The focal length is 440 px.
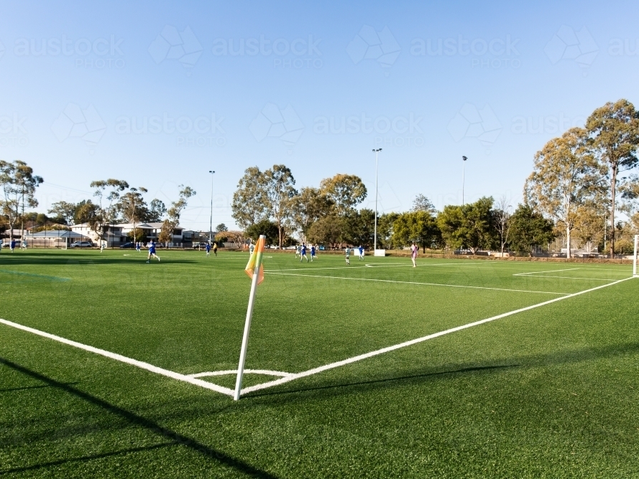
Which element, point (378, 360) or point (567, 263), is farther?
point (567, 263)

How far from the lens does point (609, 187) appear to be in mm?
50445

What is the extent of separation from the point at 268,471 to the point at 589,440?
2.52 metres

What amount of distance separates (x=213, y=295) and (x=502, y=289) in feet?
32.5

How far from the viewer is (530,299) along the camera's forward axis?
12.6 meters

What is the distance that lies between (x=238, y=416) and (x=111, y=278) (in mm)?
15184

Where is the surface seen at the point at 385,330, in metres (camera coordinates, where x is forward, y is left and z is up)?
(7.80, -1.19, -1.64)

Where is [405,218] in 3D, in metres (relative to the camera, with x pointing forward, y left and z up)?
(69.39, -13.79, 3.30)

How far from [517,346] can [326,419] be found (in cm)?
413

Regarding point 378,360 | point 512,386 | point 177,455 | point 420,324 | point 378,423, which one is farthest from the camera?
point 420,324

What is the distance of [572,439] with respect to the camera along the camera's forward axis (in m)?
3.43

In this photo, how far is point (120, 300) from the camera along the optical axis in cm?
1108

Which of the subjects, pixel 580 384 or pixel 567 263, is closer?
pixel 580 384

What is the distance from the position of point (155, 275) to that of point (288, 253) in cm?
4565

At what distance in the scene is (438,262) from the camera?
40.0 m

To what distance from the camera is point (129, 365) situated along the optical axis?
5.35 m

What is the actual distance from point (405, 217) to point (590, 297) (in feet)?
186

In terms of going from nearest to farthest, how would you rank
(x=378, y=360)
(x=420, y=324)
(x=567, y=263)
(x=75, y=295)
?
(x=378, y=360)
(x=420, y=324)
(x=75, y=295)
(x=567, y=263)

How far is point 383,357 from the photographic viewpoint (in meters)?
5.95

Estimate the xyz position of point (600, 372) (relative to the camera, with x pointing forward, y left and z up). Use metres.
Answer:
(5.31, -3.46, -1.64)

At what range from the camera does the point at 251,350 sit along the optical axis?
244 inches

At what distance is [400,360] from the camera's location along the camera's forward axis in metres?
5.80
